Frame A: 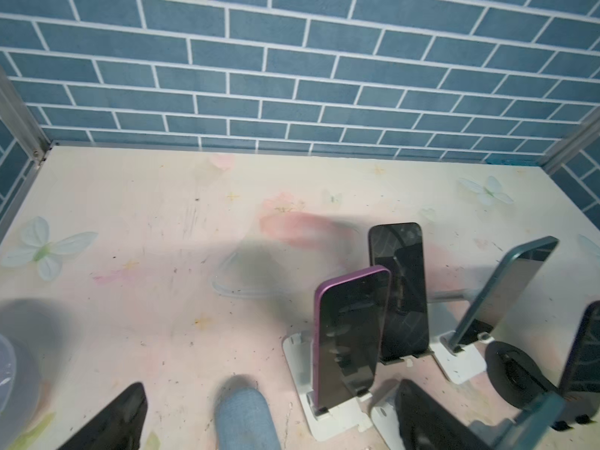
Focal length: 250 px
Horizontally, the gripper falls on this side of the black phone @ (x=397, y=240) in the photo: left
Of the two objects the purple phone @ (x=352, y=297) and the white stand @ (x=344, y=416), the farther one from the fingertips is the white stand.
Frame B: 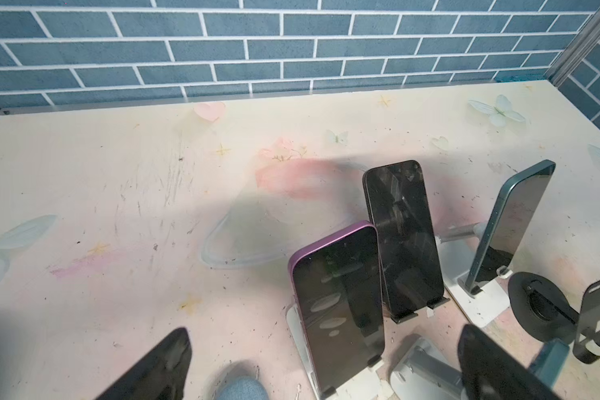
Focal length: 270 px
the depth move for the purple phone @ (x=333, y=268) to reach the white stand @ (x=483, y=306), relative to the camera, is farther
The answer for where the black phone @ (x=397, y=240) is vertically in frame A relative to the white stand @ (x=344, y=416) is up.
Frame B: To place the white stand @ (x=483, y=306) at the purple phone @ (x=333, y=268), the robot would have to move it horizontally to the left in the image.
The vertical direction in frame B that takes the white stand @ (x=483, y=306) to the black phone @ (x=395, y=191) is up.
